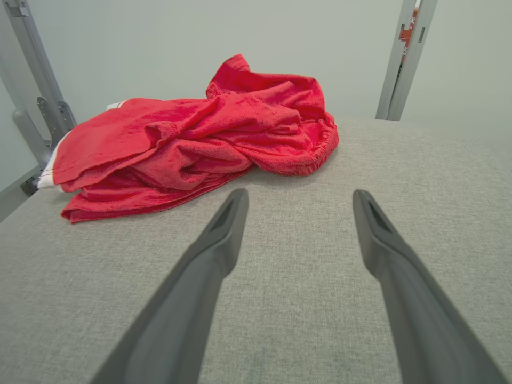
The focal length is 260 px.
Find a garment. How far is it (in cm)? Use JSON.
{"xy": [161, 150], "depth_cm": 22.1}
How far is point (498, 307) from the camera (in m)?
0.186
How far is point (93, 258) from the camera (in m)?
0.202
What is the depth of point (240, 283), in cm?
19.2
